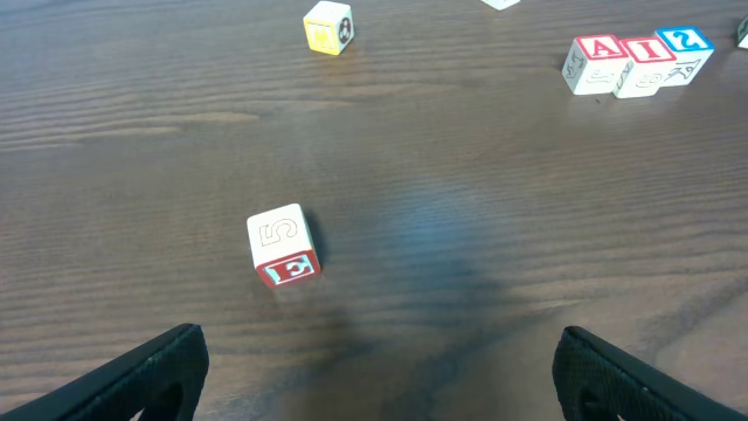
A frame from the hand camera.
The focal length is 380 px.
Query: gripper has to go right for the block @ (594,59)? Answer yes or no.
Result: Yes.
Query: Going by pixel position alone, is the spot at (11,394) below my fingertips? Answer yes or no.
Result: Yes.
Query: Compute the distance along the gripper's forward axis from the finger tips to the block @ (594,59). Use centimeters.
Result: 21
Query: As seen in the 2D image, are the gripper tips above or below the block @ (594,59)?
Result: Below.
